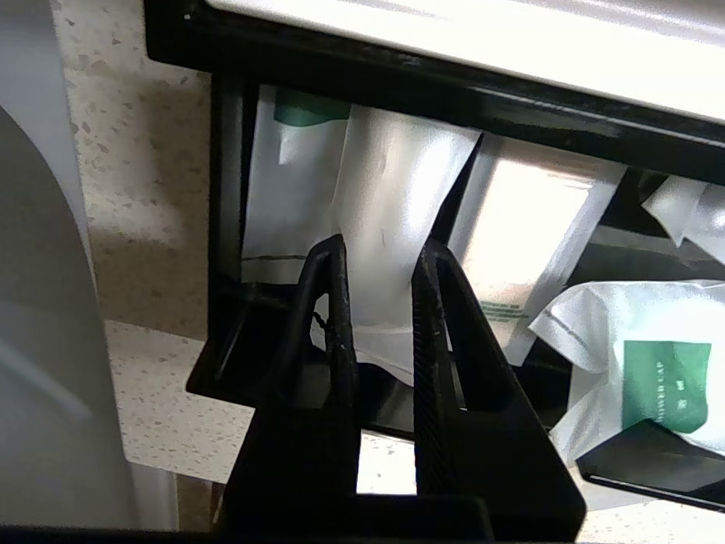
**Question:** Who's closer to the camera, the long white packet at (384, 193) or the point at (717, 328)?
**Answer:** the long white packet at (384, 193)

**Question:** Could you estimate how far the drawer at (483, 102) is from the camera? No need to be exact.
**Answer:** 9 cm

**Question:** what is distance of the point at (351, 12) to the camera
No need to be exact.
**Answer:** 9 cm

**Question:** Range to the point at (192, 115)? No need to be exact.
**Answer:** 16 cm

